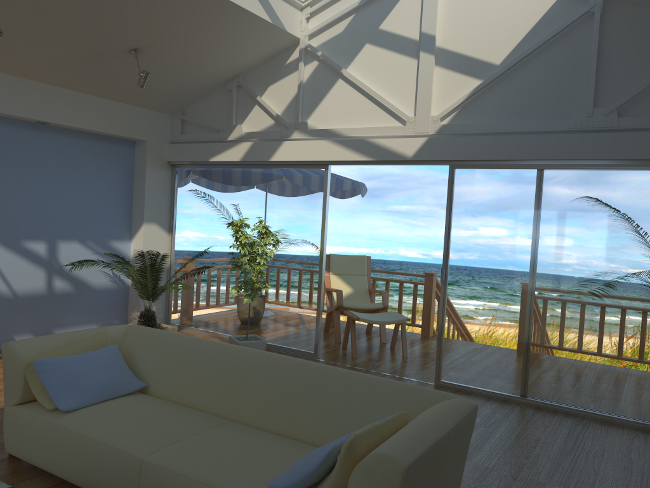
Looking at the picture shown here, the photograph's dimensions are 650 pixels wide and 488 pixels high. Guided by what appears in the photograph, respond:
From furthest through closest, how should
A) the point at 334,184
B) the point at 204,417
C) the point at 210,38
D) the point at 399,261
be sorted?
the point at 399,261
the point at 334,184
the point at 210,38
the point at 204,417

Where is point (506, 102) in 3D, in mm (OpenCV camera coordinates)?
(1530, -1188, 4736)

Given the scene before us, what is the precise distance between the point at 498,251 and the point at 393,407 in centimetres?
253

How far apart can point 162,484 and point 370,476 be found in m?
1.00

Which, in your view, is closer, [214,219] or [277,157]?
[277,157]

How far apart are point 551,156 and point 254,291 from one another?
2.89 meters

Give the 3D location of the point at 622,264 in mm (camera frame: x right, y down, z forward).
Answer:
(2256, 156, 4270)

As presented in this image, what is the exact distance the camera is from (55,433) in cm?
279

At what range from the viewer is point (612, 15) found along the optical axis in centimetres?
432

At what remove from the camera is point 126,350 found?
11.6 ft

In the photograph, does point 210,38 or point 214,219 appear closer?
point 210,38

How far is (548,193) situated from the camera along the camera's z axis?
4.54m

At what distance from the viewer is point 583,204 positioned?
4.41 m

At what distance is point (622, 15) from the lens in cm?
428

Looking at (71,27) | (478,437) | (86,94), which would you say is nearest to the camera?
(478,437)

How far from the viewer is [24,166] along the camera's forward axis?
5449 millimetres

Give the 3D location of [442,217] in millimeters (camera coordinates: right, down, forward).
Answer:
(2429, -543, 11611)

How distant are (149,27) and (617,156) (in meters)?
3.99

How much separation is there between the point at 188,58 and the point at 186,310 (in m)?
2.88

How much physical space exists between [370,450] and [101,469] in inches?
51.8

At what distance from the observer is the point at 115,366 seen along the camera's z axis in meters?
3.26

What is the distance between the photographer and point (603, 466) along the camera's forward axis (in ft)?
11.4
